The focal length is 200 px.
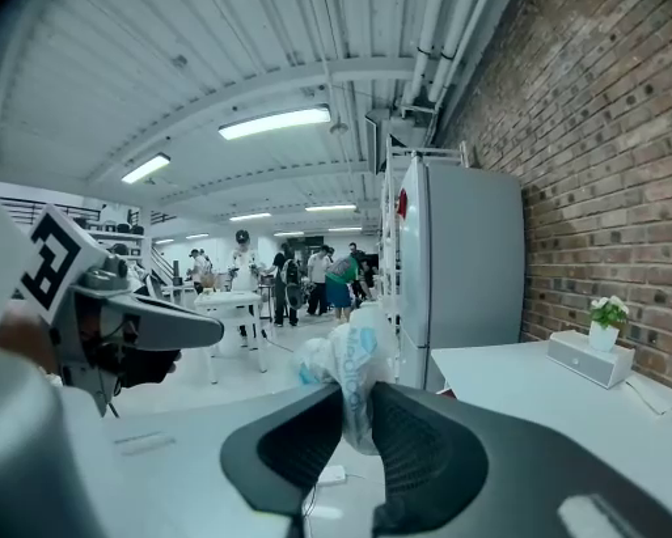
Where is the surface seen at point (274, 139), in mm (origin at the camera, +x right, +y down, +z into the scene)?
(-927, -1905, 2649)

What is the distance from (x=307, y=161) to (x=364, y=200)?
1.42 metres

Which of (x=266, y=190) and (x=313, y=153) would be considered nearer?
(x=313, y=153)

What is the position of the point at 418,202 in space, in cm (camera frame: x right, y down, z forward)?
(33.7, -28.4, 76.7)

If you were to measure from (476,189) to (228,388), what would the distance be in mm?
2265

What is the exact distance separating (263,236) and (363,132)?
2897 millimetres

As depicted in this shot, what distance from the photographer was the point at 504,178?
0.70 metres

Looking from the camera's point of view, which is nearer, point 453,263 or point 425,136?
point 453,263

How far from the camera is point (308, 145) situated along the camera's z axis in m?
2.87

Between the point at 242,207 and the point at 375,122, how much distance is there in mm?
3600

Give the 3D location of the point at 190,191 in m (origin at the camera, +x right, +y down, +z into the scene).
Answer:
(-3.375, -1.824, 4.023)

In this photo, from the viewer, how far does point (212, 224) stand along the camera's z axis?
4406 mm

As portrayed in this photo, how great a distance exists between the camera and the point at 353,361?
9.6 centimetres

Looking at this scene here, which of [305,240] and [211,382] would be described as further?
[305,240]

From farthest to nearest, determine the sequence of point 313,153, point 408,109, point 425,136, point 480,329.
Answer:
point 313,153 > point 425,136 > point 408,109 > point 480,329

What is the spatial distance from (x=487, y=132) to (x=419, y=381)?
5.135 feet

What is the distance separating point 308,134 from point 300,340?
2.94 metres

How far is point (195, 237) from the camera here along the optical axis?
4.46 meters

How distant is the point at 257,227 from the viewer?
14.147 feet

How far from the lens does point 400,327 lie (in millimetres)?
1224

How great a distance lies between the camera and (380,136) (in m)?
2.10

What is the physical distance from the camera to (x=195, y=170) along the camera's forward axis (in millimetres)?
3268

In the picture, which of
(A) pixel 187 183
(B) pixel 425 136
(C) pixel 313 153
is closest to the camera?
(B) pixel 425 136
